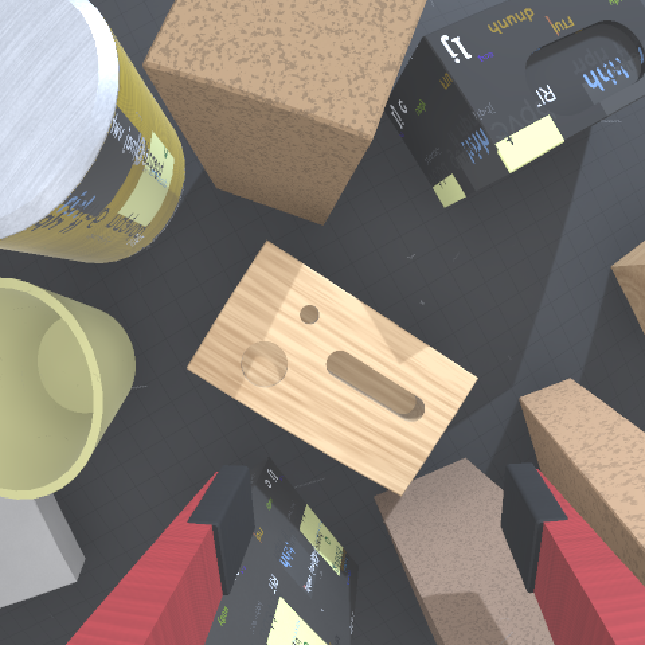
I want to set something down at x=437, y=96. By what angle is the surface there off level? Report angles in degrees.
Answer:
90°.
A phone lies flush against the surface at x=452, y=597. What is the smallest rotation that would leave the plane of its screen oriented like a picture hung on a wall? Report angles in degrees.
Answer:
0°.
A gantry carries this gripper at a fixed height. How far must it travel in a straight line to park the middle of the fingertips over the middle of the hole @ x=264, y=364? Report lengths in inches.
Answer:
1.6 inches.
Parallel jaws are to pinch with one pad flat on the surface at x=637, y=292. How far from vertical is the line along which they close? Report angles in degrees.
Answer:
90°.
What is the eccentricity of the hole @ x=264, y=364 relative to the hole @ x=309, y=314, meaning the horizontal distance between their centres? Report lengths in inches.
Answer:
0.9 inches.
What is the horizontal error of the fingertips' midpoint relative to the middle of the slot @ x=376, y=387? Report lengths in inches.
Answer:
0.8 inches.
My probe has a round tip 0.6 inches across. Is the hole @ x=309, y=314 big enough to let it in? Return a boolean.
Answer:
False
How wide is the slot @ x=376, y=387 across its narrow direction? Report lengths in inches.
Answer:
0.4 inches.
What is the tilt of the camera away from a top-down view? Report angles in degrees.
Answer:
5°.
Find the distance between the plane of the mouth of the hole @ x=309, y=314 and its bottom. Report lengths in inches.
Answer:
0.3 inches.
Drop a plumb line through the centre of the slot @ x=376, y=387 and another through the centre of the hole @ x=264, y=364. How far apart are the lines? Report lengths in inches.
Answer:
1.6 inches.
